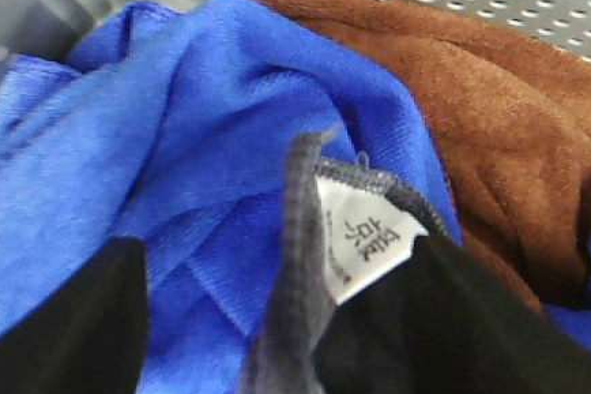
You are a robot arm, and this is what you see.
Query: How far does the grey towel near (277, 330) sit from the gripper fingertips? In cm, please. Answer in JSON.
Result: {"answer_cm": 1.7}
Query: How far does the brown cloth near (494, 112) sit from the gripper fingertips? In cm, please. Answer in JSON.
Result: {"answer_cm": 12.5}
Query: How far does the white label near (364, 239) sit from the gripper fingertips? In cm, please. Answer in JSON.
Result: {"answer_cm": 3.6}
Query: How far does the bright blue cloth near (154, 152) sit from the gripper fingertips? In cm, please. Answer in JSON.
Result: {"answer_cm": 6.3}
